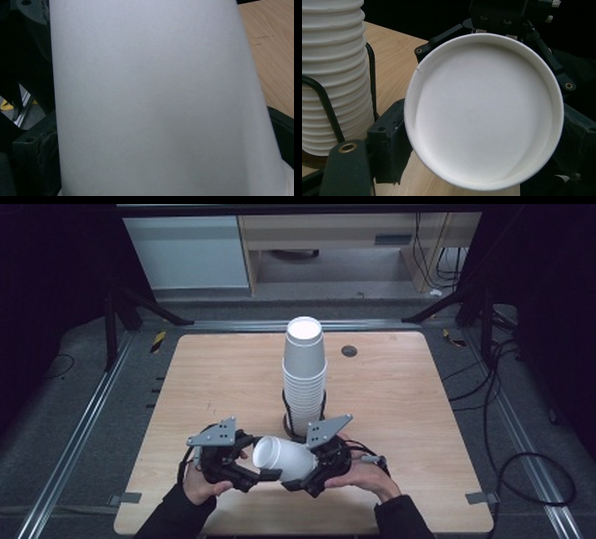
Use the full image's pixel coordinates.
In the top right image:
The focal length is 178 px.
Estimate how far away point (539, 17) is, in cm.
13.9
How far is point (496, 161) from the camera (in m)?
0.072
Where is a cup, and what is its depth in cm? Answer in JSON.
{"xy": [483, 110], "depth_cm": 7.5}
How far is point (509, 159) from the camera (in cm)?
7.2
